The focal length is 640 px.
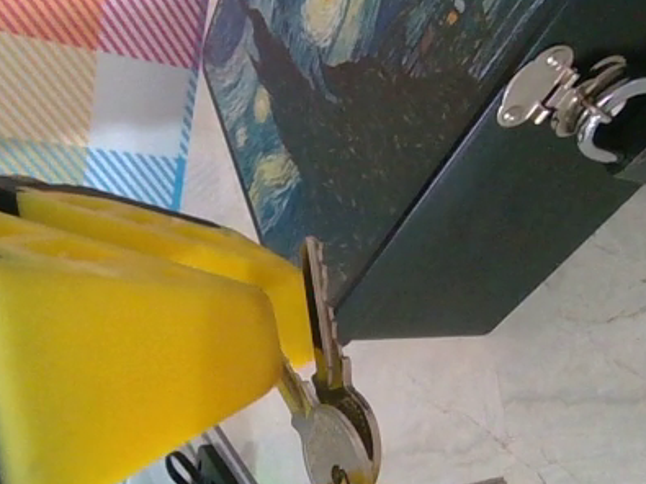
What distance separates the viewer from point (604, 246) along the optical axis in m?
0.219

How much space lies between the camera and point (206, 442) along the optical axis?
20.65 inches

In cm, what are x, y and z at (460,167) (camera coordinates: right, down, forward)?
(3.6, -1.9, 16.7)

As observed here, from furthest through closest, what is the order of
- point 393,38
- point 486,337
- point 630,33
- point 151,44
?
point 151,44 → point 486,337 → point 393,38 → point 630,33

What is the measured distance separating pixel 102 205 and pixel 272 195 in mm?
123

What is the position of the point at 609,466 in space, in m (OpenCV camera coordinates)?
(0.097, 0.076, 0.211)

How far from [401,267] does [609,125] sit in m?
0.069

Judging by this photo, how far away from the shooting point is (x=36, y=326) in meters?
0.076

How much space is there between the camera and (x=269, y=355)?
0.092 metres

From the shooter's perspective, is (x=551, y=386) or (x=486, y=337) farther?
(x=486, y=337)

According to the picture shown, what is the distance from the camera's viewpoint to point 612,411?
0.211 m

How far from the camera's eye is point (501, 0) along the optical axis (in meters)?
0.151

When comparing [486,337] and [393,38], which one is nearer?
[393,38]

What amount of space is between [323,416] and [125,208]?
2.47 inches

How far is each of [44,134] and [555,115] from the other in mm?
533

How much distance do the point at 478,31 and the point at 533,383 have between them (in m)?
0.141

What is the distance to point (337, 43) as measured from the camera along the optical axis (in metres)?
0.212

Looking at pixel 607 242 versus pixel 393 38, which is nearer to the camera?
pixel 393 38

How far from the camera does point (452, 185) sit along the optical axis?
0.171 metres

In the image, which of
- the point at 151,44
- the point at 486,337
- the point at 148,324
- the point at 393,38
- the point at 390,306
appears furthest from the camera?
the point at 151,44

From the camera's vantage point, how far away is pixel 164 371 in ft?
0.275

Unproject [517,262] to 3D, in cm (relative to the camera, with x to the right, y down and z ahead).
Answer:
(6.7, 0.7, 22.0)

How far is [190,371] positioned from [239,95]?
0.211m
